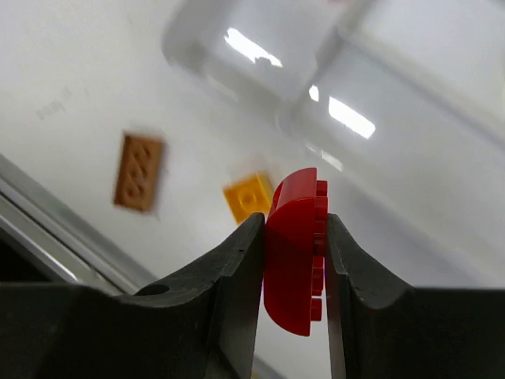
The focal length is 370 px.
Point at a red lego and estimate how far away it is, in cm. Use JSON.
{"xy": [295, 226], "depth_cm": 13.7}
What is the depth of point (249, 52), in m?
0.29
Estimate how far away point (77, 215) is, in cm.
33.1
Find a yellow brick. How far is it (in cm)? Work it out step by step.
Pixel: (249, 196)
Edges: (230, 206), (271, 188)
Span in the image = √((271 − 230)² + (206 − 188)²) = 45 px
Real span ≈ 3.4 cm
Distance from the camera = focal length × real span / span in the image = 370 × 3.4 / 45 = 28.0 cm
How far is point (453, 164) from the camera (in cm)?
26.8
